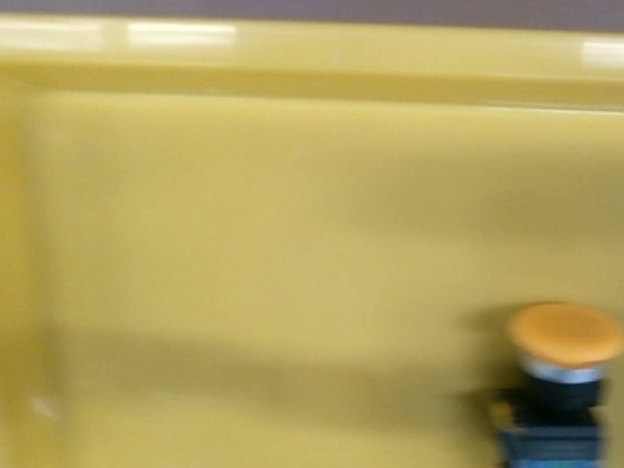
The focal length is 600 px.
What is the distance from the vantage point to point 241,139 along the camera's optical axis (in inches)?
8.85

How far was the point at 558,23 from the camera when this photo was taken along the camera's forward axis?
0.21 meters

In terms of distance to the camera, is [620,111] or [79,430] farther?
[79,430]

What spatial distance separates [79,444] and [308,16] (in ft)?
0.68

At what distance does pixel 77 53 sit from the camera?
19.2cm

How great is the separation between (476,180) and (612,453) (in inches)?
5.45

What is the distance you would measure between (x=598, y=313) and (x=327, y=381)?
11.1 centimetres

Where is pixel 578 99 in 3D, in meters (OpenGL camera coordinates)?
(0.093, 0.047, -0.208)

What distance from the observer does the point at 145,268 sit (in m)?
0.24

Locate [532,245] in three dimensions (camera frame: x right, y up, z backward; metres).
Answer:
(0.085, -0.005, -0.228)

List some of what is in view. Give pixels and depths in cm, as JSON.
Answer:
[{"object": "yellow-cap button", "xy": [556, 401], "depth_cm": 21.4}]

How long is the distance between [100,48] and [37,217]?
8.1 centimetres

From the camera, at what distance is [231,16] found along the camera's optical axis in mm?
216

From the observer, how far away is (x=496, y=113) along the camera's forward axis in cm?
21.6

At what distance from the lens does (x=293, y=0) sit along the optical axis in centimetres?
21.3

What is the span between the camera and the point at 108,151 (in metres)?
0.23

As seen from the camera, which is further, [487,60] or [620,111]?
[620,111]
